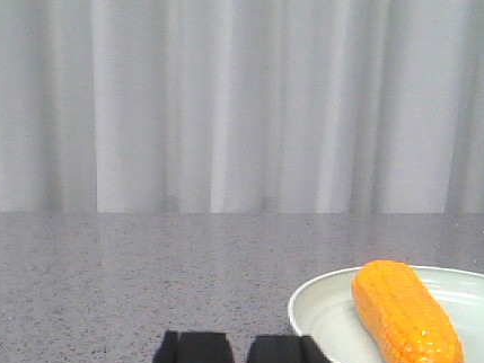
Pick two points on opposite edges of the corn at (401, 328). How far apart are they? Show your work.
True size ≈ 4.3 cm
Opposite edges: (376, 343), (440, 307)
Size in pixels = √((440 − 376)² + (343 − 307)²) = 73 px
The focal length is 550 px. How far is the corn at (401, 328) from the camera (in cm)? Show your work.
Depth = focal length × true size / size in pixels = 550 × 4.3 / 73 = 32.4 cm
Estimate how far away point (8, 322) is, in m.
0.395
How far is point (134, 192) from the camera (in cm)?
70.8
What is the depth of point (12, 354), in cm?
35.2
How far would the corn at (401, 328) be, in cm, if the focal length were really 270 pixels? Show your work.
Depth = focal length × true size / size in pixels = 270 × 4.3 / 73 = 15.9 cm
